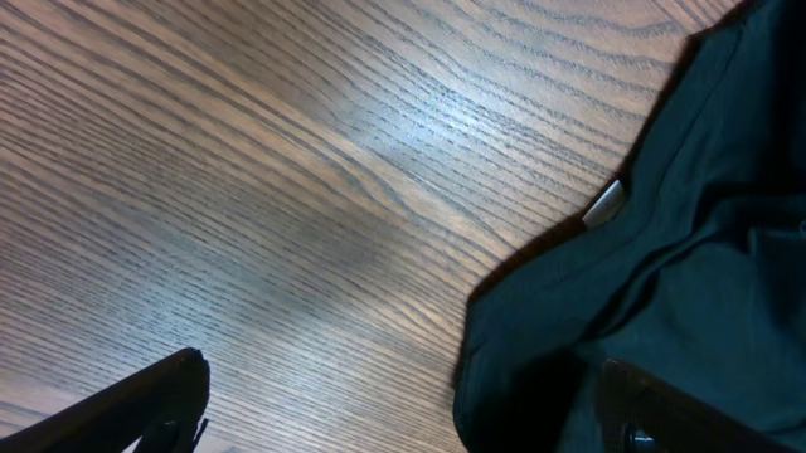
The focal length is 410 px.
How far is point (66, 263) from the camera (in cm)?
16.5
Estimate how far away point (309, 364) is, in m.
0.199
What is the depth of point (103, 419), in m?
0.064
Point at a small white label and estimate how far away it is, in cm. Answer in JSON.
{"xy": [611, 200], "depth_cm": 20.3}
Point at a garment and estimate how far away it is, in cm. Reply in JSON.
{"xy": [670, 291], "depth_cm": 22.2}
